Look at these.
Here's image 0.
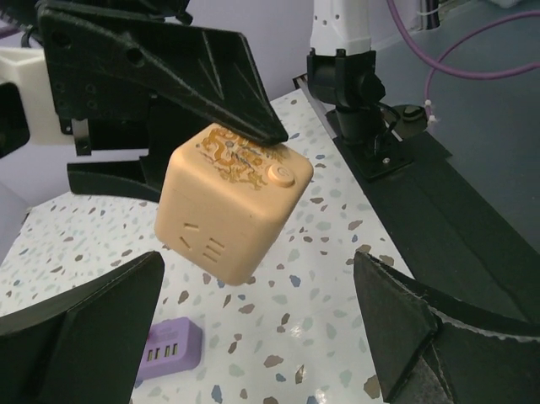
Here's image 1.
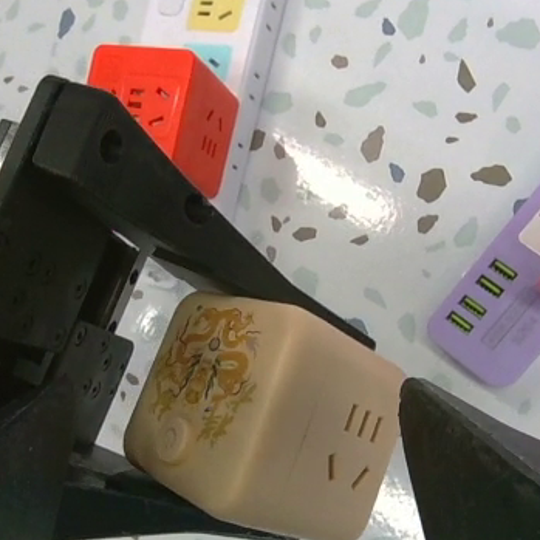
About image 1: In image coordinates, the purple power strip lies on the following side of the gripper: right.
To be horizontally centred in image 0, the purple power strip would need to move right.
